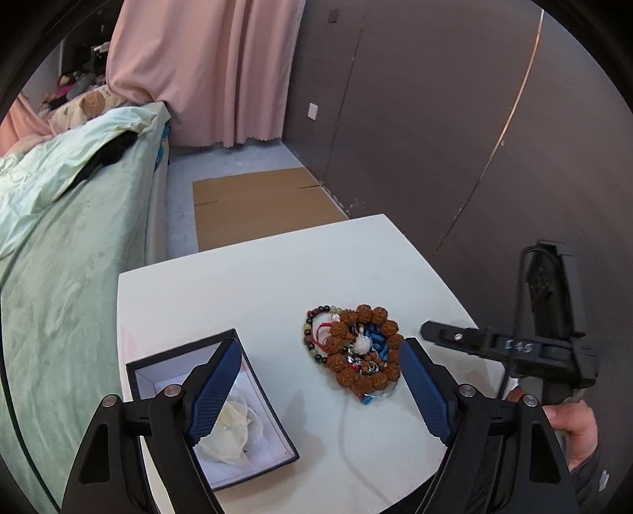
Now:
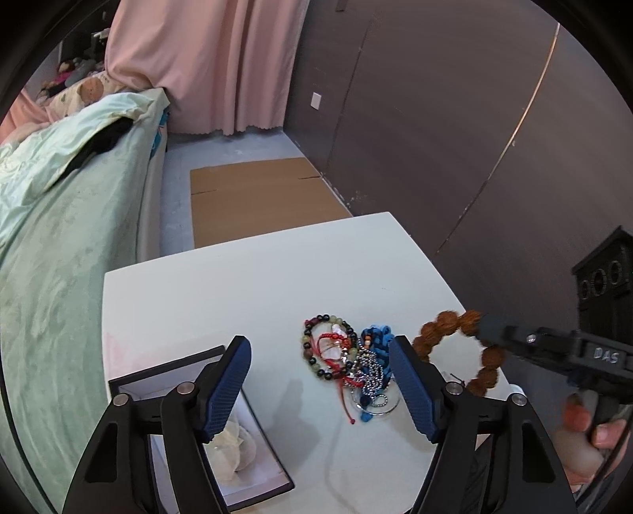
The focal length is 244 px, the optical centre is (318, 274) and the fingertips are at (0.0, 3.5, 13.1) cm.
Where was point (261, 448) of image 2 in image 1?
[268, 427]
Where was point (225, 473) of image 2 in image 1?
[233, 452]
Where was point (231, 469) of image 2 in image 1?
[239, 448]
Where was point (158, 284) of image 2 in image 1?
[169, 282]
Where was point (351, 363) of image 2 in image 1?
[349, 348]
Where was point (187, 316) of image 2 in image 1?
[196, 310]
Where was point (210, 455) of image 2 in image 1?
[218, 437]
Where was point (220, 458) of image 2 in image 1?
[229, 437]
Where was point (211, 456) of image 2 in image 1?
[220, 436]
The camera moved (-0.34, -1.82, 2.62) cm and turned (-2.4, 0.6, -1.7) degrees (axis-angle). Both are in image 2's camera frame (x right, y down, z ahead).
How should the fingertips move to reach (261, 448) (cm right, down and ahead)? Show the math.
In image 1: (268, 427)
Lens distortion: too large to triangulate
Depth ≈ 16.5 cm
Right of the camera ≈ -4.8 cm
Down from the camera ≈ 14.7 cm
From the fingertips = (right, down, depth) − fingertips = (-4.8, 14.7, 16.5) − (0.0, 3.5, 13.1) = (-4.8, 11.2, 3.4) cm
Is that point where the fingertips would close? no
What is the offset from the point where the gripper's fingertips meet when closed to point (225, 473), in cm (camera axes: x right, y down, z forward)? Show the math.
In image 1: (233, 452)
Lens distortion: too large to triangulate
Depth ≈ 13.1 cm
Right of the camera ≈ -7.2 cm
Down from the camera ≈ 15.4 cm
From the fingertips = (right, down, depth) − fingertips = (-7.2, 15.4, 13.1) − (0.0, 3.5, 13.1) = (-7.2, 11.9, 0.0) cm
Is that point where the fingertips would close? no
